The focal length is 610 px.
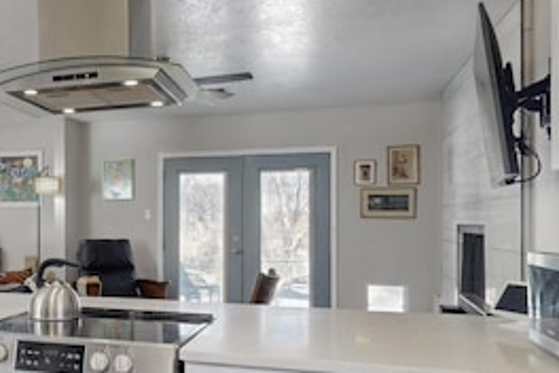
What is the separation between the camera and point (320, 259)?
644cm

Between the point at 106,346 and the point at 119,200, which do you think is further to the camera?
the point at 119,200

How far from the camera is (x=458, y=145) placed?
16.7ft

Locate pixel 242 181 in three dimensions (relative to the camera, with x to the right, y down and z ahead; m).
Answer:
(-0.43, -0.05, 6.54)

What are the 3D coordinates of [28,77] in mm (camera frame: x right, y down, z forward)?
(-777, -344, 1798)

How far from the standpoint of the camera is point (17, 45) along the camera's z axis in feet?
11.7

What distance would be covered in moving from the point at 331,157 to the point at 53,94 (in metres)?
4.66

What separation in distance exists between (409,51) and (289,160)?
7.56 feet

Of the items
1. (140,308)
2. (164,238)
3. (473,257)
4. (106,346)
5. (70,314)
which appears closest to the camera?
(106,346)

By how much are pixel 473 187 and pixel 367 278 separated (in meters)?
2.08

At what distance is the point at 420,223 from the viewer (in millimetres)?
6369

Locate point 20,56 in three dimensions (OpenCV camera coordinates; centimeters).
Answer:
(-169, -86, 378)

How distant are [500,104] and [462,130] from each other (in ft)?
7.27

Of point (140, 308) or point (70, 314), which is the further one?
point (140, 308)

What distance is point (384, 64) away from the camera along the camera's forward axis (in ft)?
15.5

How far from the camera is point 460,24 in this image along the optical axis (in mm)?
3877

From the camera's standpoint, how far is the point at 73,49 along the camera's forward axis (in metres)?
1.87

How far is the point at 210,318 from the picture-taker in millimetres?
2159

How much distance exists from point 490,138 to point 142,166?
4494 millimetres

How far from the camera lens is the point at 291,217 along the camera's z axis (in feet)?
21.4

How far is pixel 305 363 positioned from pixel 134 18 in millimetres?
1146

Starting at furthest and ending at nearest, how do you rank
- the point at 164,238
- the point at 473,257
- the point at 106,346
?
the point at 164,238 > the point at 473,257 > the point at 106,346

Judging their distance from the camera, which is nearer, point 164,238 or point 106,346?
point 106,346
